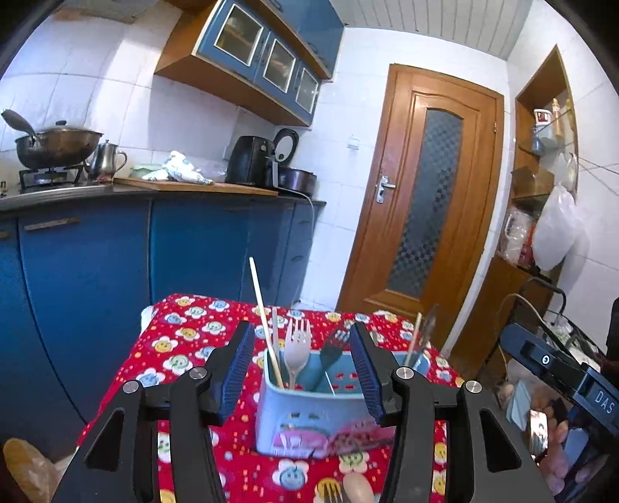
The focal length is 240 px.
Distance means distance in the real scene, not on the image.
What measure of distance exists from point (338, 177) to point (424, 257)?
0.79 m

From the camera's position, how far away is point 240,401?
0.26 m

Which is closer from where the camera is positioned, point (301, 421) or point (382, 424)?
point (382, 424)

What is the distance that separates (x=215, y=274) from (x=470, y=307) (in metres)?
1.49

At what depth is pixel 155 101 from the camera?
2.436 ft

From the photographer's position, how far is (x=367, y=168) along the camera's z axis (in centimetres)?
144.9

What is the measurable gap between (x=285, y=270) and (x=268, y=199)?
1.717 feet

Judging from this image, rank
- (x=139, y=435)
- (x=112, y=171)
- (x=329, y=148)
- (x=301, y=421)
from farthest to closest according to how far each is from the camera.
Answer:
1. (x=329, y=148)
2. (x=112, y=171)
3. (x=301, y=421)
4. (x=139, y=435)

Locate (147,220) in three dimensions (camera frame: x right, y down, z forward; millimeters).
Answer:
(-414, -119, 526)

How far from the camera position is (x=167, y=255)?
0.63 metres

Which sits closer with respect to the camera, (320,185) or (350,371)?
(350,371)

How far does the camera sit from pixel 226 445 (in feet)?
0.65

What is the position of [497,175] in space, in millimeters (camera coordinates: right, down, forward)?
(1245, -581, 1079)

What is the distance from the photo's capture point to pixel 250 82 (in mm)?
868

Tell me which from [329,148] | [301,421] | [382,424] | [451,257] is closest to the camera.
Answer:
[382,424]

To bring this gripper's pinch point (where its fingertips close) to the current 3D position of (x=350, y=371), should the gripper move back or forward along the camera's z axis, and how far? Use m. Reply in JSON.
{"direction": "forward", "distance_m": 0.116}

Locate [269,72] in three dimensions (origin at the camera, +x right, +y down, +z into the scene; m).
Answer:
(-0.181, -0.997, 0.933)

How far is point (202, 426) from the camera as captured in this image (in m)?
0.05

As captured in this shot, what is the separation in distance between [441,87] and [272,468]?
194.0cm

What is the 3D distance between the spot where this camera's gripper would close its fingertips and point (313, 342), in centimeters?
30.8

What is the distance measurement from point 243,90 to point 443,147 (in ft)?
4.05

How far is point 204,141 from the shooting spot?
3.670 ft

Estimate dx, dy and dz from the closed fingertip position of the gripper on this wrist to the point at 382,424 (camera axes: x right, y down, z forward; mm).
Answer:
(27, 18, -66)

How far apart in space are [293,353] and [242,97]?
134.7cm

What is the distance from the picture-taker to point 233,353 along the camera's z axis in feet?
0.29

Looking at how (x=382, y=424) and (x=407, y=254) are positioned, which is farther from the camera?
(x=407, y=254)

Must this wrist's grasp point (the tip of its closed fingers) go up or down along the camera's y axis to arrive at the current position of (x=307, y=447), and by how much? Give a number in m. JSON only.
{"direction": "down", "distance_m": 0.148}
